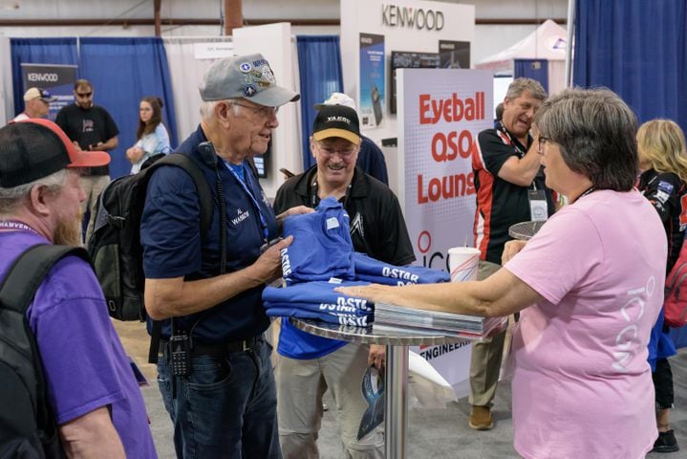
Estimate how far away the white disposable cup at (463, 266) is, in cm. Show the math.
Edge pixels: (463, 246), (463, 281)
Physical size ≈ 9.0 cm
Size in the image = 281 - 246 = 35 px
Focal length ≈ 740 px
Distance = focal length * physical size / size in the image = 740 * 9.0 / 35 = 190.3 cm
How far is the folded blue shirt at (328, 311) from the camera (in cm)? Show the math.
Edge pixels: (264, 306), (373, 306)
Physical size ≈ 24.6 cm
Size in the image = 373 - 264 = 109 px
Distance = focal length * physical size / size in the image = 740 * 24.6 / 109 = 167.0 cm
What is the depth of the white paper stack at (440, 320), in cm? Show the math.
Edge pixels: (374, 313), (502, 328)
Physical size ≈ 27.4 cm
Size in the image = sqrt((502 - 374)^2 + (328 - 313)^2) = 129 px
Distance = focal length * physical size / size in the image = 740 * 27.4 / 129 = 157.2 cm
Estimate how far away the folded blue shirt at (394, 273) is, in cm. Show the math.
Edge pixels: (353, 261), (450, 281)
Physical size ≈ 25.3 cm
Size in the image = sqrt((450 - 353)^2 + (281 - 261)^2) = 99 px
Distance = focal length * physical size / size in the image = 740 * 25.3 / 99 = 189.1 cm
